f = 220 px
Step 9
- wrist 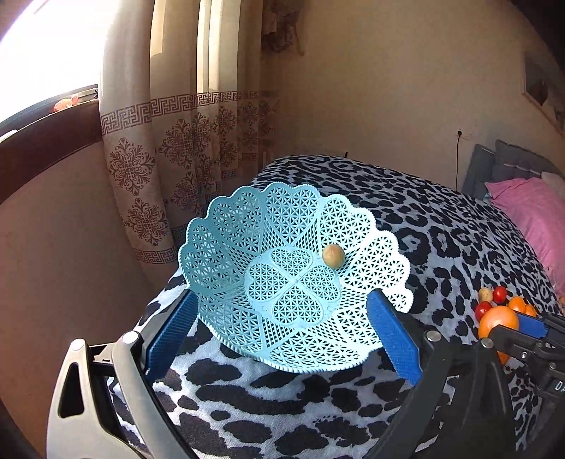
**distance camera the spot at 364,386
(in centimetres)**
approx. 14.0 centimeters

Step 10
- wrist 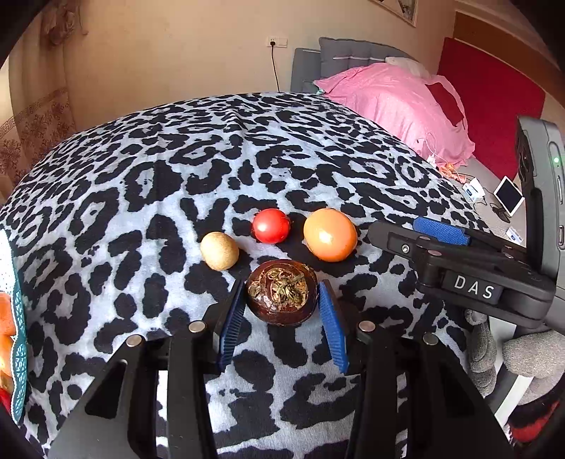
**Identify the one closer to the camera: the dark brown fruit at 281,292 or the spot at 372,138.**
the dark brown fruit at 281,292

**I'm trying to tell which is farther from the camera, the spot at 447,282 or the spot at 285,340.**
the spot at 285,340

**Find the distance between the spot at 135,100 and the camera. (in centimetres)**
approx. 102.9 centimeters

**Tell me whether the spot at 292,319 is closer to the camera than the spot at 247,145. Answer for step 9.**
yep

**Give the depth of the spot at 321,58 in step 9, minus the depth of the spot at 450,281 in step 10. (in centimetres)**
112.5 centimeters

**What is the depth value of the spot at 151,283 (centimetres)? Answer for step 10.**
approx. 13.4 centimeters

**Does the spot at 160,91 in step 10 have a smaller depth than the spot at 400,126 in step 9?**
yep

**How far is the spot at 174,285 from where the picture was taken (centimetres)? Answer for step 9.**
approx. 20.8 centimeters

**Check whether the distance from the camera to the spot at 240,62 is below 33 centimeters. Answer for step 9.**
nope

